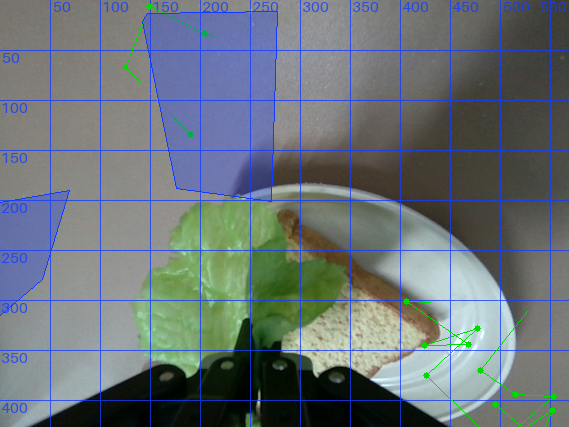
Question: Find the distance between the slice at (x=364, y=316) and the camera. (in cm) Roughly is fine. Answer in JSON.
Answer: {"result_cm": 19}

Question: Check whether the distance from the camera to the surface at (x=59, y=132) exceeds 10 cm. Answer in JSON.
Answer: {"result": true}

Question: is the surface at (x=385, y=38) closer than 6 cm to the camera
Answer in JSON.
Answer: {"result": false}

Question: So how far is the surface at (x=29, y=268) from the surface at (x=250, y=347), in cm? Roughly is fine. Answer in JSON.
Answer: {"result_cm": 35}

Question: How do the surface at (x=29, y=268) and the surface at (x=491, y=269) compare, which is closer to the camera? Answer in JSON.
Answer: {"result": "surface at (x=491, y=269)"}

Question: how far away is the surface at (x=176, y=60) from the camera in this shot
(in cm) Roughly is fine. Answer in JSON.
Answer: {"result_cm": 18}

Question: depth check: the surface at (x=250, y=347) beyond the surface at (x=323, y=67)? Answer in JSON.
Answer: {"result": false}

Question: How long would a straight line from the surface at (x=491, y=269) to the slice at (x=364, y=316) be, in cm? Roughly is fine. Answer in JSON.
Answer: {"result_cm": 7}

